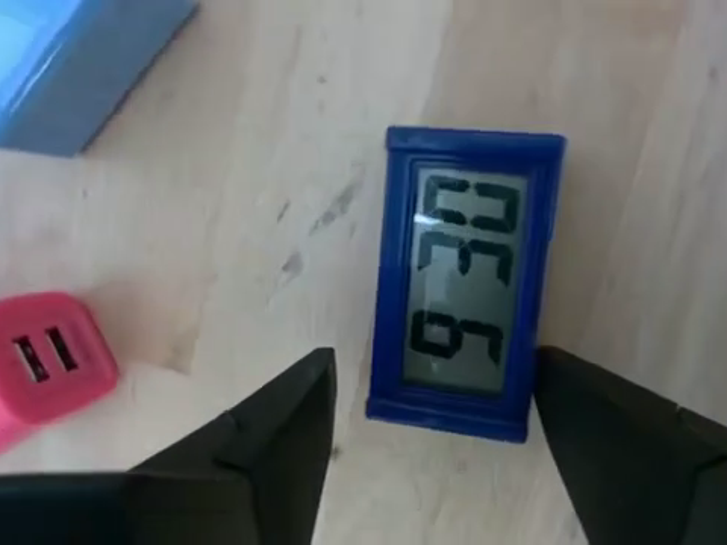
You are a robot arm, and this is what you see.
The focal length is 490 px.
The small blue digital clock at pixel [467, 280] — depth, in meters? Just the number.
0.096
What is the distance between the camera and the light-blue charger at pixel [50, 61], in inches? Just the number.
4.4
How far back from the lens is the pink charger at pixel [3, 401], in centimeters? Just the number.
11.3
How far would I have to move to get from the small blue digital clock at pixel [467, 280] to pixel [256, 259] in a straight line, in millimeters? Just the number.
59
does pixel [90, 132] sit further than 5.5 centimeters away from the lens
Yes.
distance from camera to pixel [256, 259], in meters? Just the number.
0.130
